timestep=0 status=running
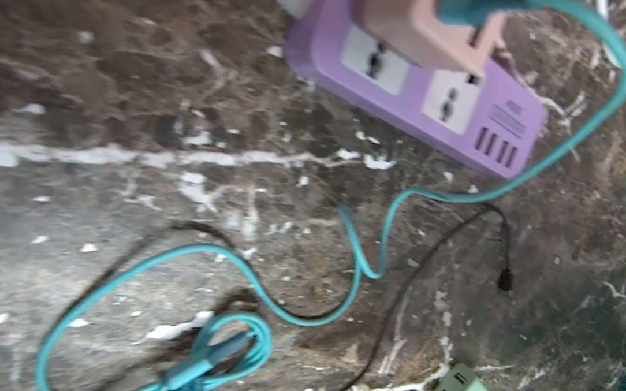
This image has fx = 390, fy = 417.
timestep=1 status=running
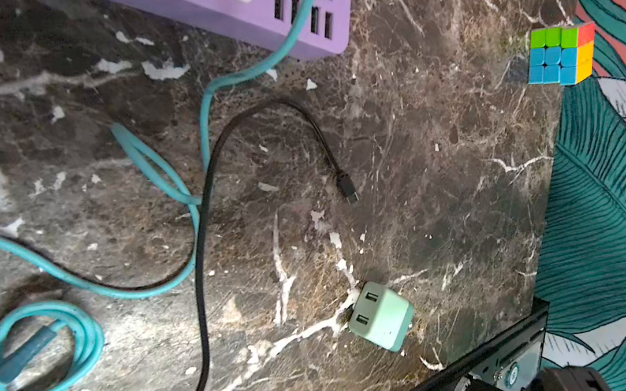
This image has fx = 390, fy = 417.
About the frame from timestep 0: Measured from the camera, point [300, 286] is 228 millimeters away.
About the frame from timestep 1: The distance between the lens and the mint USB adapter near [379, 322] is 283 millimeters.
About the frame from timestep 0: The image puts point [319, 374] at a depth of 250 millimeters.
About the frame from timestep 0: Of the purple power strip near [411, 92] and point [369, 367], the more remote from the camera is point [369, 367].
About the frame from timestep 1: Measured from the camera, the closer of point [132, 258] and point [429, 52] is point [132, 258].
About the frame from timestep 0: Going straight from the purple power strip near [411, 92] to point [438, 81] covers 17 millimeters.
